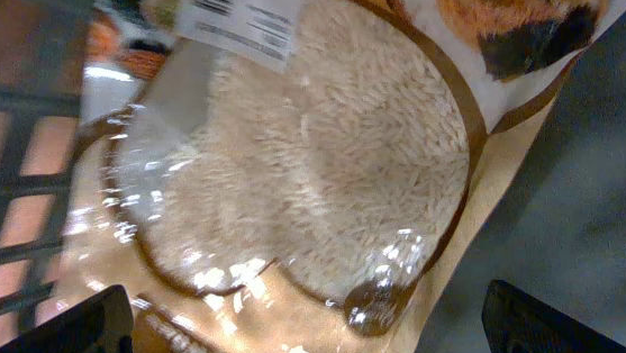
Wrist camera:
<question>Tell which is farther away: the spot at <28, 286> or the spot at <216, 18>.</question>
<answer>spot at <28, 286></answer>
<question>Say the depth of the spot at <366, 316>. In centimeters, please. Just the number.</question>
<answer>12.2</answer>
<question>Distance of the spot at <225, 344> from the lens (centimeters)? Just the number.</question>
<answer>14.6</answer>
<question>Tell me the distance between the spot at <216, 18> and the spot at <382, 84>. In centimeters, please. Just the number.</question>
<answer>6.3</answer>
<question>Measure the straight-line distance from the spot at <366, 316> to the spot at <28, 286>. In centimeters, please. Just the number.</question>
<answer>15.3</answer>
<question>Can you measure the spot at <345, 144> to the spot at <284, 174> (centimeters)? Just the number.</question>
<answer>2.4</answer>
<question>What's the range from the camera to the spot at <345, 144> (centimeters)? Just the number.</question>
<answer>11.4</answer>
